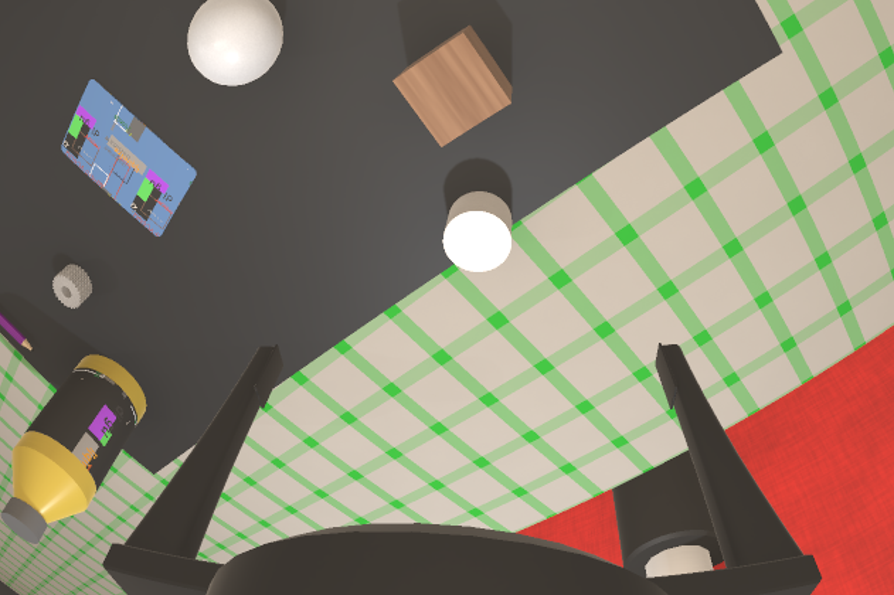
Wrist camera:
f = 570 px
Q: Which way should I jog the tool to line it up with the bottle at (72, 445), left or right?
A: left
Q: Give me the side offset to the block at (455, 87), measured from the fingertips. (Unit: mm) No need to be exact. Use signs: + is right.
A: -8
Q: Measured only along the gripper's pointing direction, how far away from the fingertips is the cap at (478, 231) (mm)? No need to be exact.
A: 120
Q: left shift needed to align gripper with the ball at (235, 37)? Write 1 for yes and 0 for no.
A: 1
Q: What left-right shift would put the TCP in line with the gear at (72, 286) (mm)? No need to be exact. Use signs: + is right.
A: -263
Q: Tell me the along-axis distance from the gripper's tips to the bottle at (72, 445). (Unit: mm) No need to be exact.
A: 75
